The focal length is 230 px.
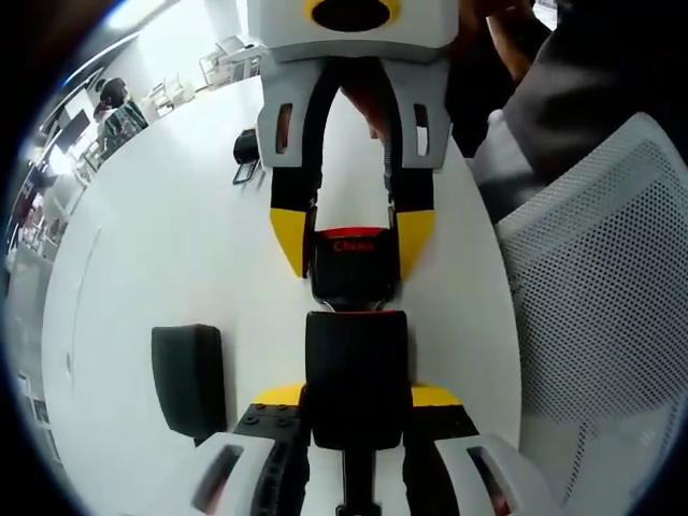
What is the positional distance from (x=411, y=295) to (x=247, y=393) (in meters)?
0.123

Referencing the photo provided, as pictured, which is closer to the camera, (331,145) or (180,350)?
(180,350)

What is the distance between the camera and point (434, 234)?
0.157 meters

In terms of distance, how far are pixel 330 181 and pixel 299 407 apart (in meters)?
0.165

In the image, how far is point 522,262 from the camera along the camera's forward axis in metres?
0.147

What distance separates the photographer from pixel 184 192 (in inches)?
7.34

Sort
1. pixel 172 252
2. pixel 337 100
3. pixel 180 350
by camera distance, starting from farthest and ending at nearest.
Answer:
pixel 337 100 > pixel 172 252 > pixel 180 350

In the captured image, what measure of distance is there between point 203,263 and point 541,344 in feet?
0.897

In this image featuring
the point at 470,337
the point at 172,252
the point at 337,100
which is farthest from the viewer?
the point at 337,100

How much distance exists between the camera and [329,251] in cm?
12.8

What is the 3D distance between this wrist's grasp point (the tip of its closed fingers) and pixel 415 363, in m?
0.034

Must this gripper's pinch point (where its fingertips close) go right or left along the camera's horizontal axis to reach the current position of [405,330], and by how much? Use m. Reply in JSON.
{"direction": "right", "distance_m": 0.021}

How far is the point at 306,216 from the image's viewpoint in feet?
0.383

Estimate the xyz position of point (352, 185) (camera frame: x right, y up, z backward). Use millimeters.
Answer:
(-2, 72, -176)

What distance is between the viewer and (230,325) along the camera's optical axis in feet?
0.444

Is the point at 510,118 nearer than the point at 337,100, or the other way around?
the point at 510,118

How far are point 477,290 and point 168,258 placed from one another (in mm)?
257

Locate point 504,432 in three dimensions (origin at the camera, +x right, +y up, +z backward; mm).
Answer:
(102, -109, -102)

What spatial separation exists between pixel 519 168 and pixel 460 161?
0.068 m

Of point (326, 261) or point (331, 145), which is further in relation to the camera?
point (331, 145)

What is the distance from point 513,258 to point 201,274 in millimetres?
251

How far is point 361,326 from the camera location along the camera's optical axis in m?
0.103

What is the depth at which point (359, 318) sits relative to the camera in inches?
4.11

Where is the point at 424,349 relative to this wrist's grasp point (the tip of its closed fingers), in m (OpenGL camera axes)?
(0.038, 0.013, -0.013)

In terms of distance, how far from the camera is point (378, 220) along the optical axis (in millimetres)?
162

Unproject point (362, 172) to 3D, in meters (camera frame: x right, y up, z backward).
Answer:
(0.007, 0.087, -0.182)

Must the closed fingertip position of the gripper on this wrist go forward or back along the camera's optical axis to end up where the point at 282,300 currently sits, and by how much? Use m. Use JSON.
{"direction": "forward", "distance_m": 0.026}
